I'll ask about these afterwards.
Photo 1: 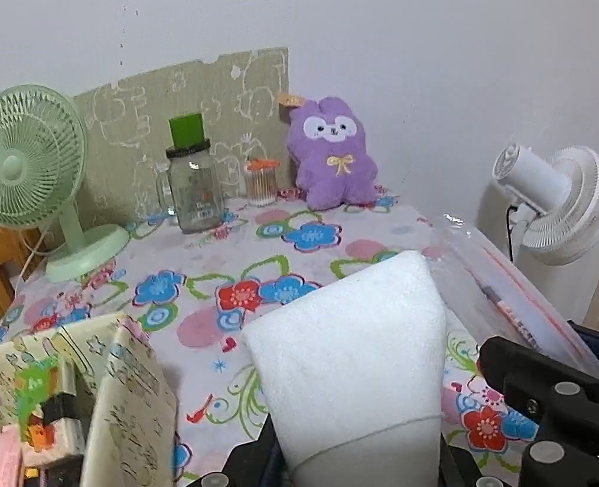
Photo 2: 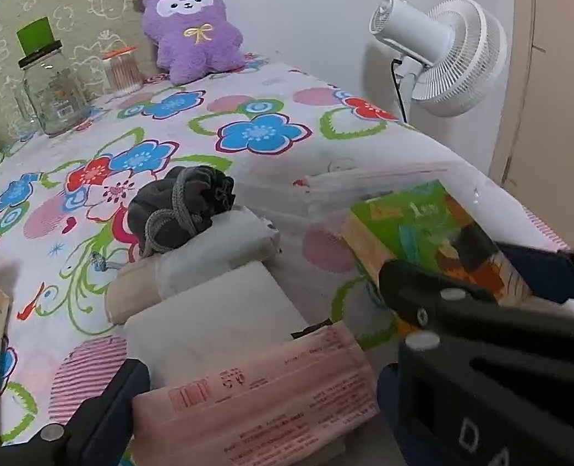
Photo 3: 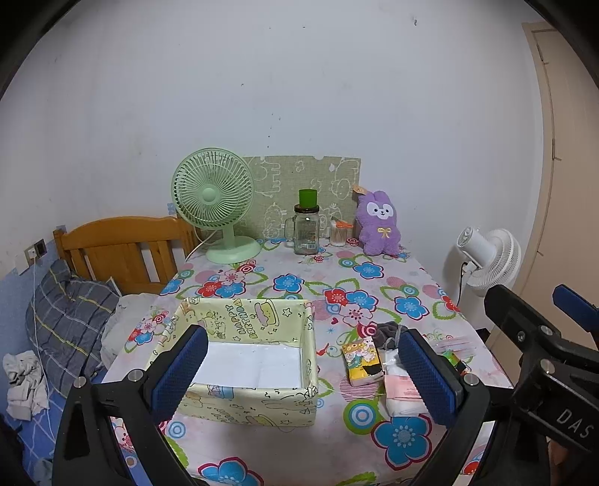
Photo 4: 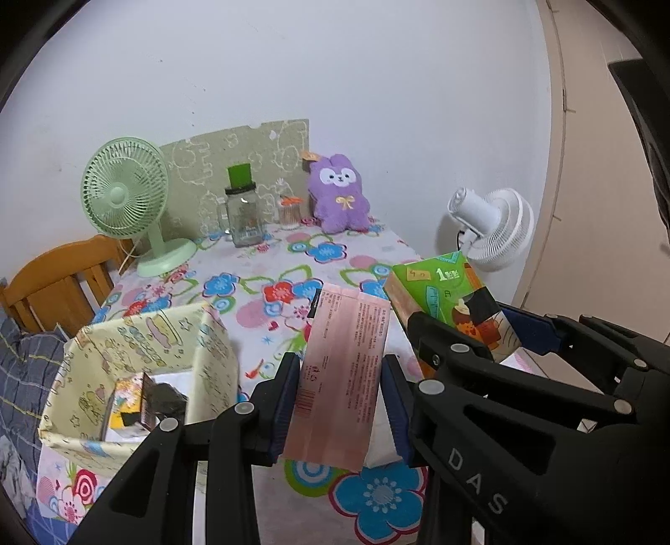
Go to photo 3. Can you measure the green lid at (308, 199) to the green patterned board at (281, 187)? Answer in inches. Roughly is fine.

~6 inches.

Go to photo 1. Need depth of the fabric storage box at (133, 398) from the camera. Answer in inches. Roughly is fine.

~7 inches.

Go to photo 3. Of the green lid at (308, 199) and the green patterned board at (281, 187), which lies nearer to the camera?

The green lid.

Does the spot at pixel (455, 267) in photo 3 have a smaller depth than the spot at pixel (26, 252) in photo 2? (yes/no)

No.

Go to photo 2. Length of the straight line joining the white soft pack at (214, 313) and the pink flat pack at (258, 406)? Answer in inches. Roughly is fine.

~2 inches.

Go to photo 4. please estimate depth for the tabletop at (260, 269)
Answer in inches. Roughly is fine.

~19 inches.

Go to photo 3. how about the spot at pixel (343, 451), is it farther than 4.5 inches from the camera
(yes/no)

Yes.

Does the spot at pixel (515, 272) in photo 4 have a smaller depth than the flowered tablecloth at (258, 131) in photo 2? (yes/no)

No.

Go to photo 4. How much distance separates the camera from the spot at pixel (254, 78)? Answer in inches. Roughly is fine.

~18 inches.

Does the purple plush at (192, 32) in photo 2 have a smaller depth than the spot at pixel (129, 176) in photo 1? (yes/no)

Yes.

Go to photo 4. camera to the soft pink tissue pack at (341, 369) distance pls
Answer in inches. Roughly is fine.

~5 inches.

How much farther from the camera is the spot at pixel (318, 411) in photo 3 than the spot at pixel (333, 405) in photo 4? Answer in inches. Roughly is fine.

6 inches.

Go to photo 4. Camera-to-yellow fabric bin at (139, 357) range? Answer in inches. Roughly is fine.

~9 inches.

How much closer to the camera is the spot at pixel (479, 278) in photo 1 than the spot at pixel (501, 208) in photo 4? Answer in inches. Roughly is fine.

21 inches.

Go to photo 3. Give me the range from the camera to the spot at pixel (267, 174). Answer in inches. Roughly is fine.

~28 inches.

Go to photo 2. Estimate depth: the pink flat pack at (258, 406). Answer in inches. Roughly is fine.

~4 inches.

